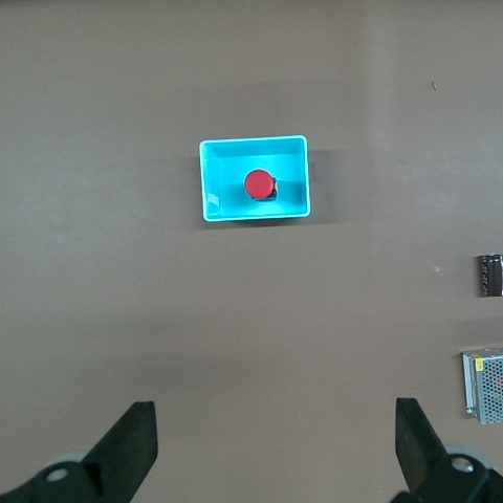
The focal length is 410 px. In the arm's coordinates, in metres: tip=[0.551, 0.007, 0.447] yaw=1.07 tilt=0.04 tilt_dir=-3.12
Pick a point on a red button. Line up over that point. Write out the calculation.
Red button: at (260, 183)
Spot straight below the gripper: (304, 281)
Error right in the image ≈ -0.054 m
Error up in the image ≈ 0.138 m
Image right, in the arm's axes = (cos(yaw), sin(yaw)) = (cos(1.07), sin(1.07)) = (0.480, 0.877)
Image up, in the arm's axes = (-sin(yaw), cos(yaw)) = (-0.877, 0.480)
Move = error right × image right + error up × image up = -0.054 × (0.480, 0.877) + 0.138 × (-0.877, 0.480) = (-0.147, 0.019) m
New position = tip + move = (0.551, 0.007) + (-0.147, 0.019) = (0.404, 0.026) m
Distance to move = √((-0.147)² + 0.019²) = 0.148 m
Lined up before moving (within 0.02 m)? 0.148 ≥ 0.02, so no
